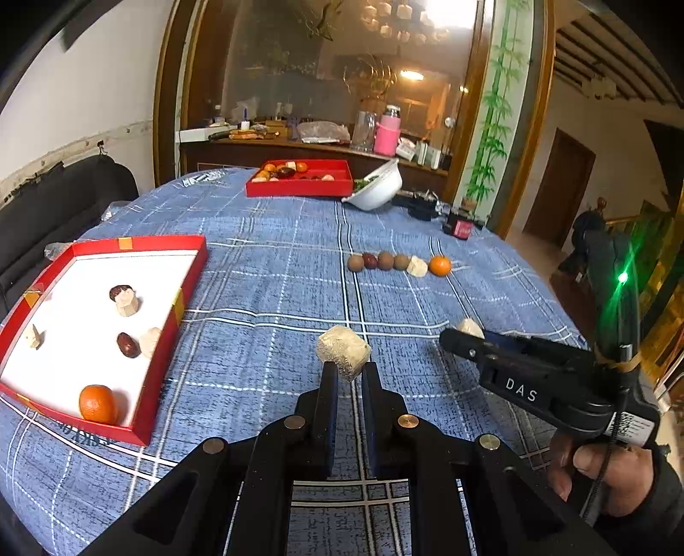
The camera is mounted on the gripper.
From the viewpoint of this photo, the spot at pixel (x=376, y=97) is 80.0 cm away.
The tray at (x=171, y=252) has a depth from the camera of 29.7 cm.
The distance from the camera to the spot at pixel (x=371, y=314) is 27.7 cm.
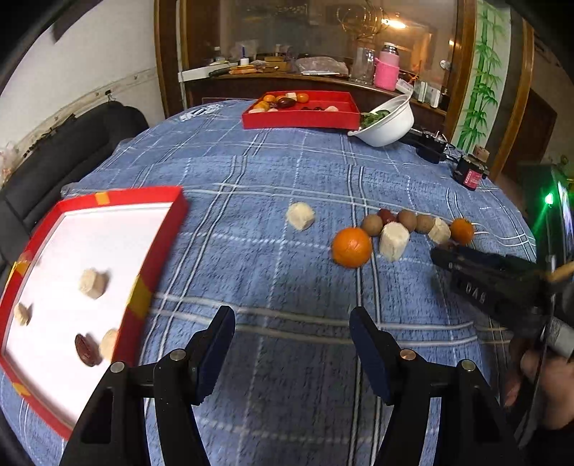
From the viewpoint of this photo, the tilted white bowl at (x=389, y=122) is 28.3 cm away.
The spot at pixel (x=238, y=407) has a depth from the camera of 11.2 cm.
The distance from the camera to the red tray at (x=169, y=237) is 18.5 cm.
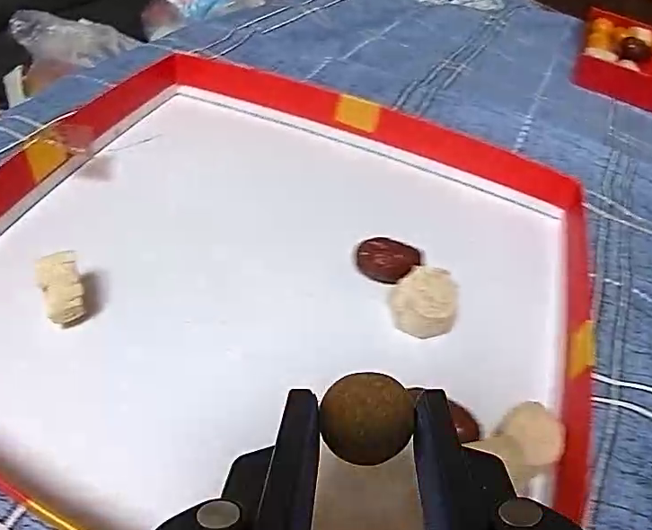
From the viewpoint of this photo, the spot at pixel (x=239, y=89) is 32.8 cm away.
The spot at pixel (x=22, y=31) has a depth from the camera of 74.6 cm.
The distance from the camera to the small brown round fruit at (x=367, y=417) is 11.2 cm.
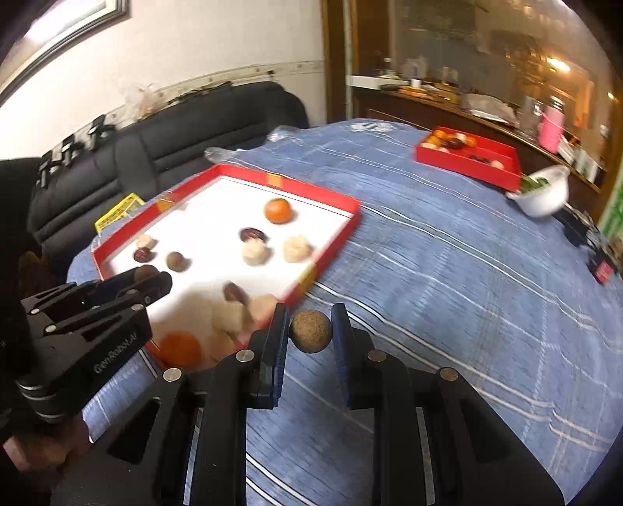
From the viewpoint of this photo, the spot at pixel (x=220, y=352) is 16.3 cm away.
The smaller red tray at (x=469, y=163) has a depth from the camera of 36.1 cm.
The distance from the camera to the blue checked tablecloth at (x=447, y=272) is 22.6 cm.
